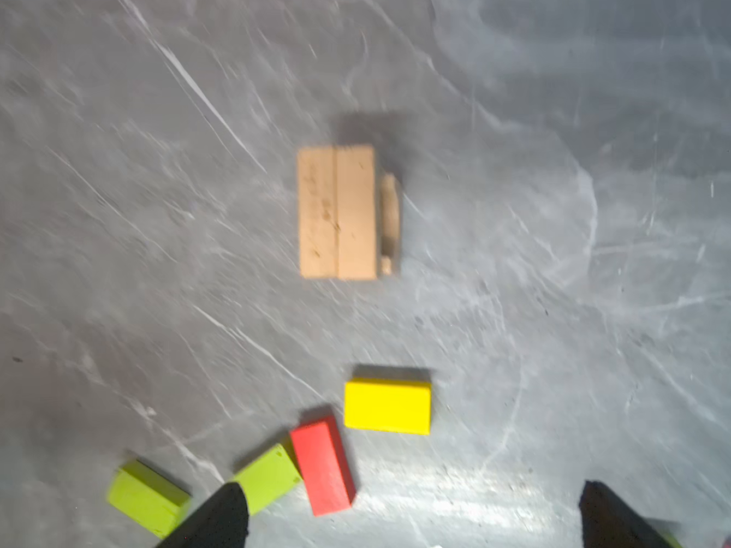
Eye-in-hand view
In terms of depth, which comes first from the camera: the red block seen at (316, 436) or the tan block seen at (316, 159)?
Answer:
The tan block
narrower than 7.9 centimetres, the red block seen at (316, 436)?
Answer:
Yes
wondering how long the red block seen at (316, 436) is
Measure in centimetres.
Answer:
6.2 centimetres
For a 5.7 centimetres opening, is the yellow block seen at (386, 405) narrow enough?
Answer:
Yes
